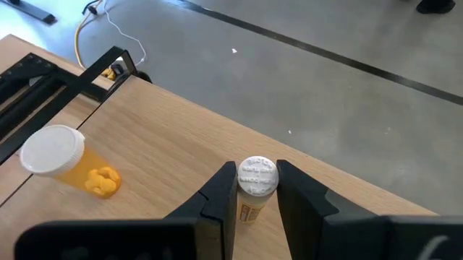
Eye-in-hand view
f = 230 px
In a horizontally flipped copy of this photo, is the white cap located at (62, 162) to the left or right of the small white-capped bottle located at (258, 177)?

right

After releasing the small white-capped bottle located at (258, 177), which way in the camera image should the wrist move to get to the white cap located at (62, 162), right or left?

left

